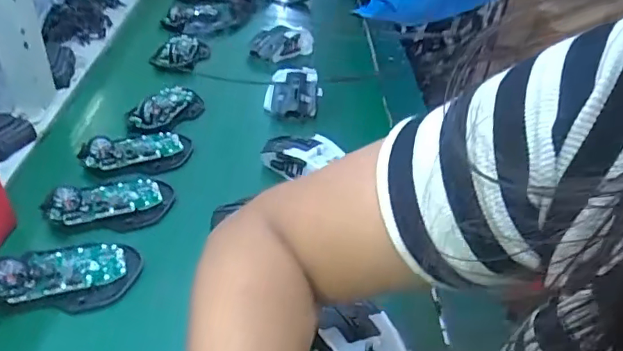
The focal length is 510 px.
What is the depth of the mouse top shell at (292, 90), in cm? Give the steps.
Edges: (265, 94), (322, 94)
Physical size ≈ 7.1 cm
Size in pixels = 322 − 265 = 57 px
Depth = focal length × physical size / size in pixels = 510 × 7.1 / 57 = 63.5 cm
